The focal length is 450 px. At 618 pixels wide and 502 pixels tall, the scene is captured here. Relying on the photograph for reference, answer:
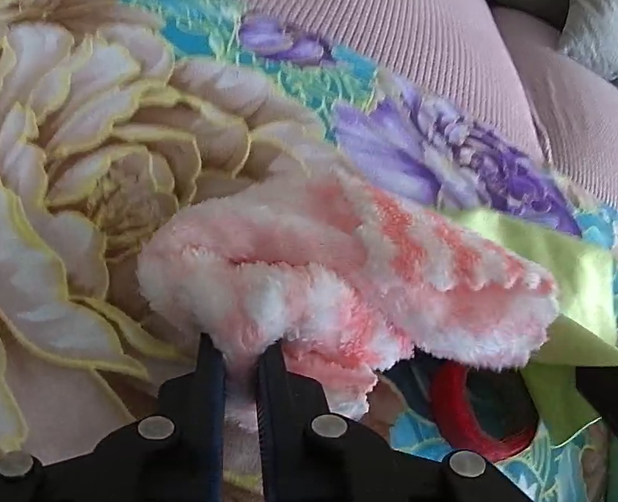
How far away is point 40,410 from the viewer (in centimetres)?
12.5

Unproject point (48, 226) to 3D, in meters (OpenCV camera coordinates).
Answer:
(-0.101, -0.009, 0.155)

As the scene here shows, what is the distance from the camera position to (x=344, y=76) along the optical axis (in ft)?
0.93

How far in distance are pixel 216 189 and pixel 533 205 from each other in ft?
0.72

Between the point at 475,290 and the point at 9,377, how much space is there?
0.16 meters

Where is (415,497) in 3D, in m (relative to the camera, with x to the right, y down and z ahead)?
(0.021, 0.044, 0.071)

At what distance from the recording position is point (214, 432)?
8.1cm

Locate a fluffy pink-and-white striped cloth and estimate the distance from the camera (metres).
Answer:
[351, 277], 0.128 metres

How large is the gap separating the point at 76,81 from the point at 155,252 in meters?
0.13

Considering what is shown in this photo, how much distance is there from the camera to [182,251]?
0.13 metres

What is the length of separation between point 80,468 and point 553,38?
0.85 metres

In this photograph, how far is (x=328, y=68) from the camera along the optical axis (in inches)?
11.15

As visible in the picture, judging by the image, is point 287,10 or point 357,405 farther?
point 287,10

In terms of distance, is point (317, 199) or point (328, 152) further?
point (328, 152)

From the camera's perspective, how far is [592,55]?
582 mm

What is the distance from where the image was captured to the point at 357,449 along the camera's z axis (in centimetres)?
7.6

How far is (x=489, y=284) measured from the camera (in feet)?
0.45

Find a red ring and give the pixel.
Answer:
[463,403]

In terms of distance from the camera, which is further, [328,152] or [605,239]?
[605,239]
